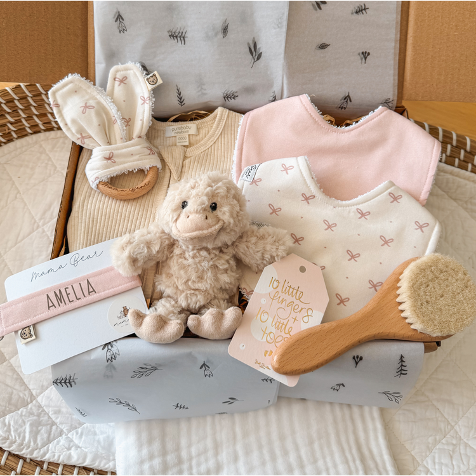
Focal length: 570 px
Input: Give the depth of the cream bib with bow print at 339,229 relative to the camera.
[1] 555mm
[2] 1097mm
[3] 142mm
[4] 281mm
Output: [1] 555mm
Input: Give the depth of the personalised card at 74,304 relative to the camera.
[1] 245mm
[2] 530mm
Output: [2] 530mm
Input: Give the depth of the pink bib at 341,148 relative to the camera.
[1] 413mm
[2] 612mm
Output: [2] 612mm
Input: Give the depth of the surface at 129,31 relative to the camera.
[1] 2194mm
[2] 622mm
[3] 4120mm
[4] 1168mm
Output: [2] 622mm
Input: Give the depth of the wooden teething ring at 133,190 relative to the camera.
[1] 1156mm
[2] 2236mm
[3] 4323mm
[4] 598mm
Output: [4] 598mm
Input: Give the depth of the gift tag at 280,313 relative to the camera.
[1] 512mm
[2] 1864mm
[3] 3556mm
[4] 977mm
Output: [1] 512mm
